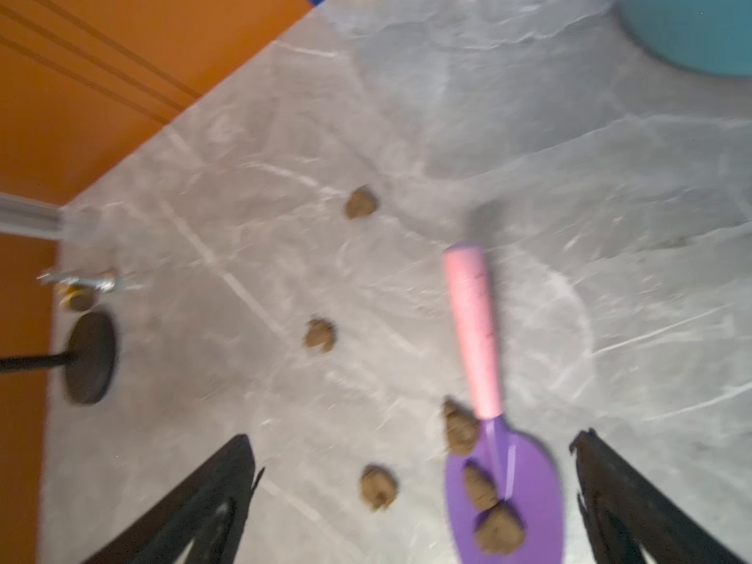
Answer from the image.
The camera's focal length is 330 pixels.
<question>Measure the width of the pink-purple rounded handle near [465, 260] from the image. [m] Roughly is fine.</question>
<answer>approximately 0.02 m</answer>
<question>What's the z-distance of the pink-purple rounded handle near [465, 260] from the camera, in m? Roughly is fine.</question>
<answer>approximately 0.20 m</answer>
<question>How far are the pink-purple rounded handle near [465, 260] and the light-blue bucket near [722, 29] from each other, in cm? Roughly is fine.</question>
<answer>approximately 17 cm</answer>
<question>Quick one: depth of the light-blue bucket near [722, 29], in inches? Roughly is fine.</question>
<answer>approximately 7 in</answer>
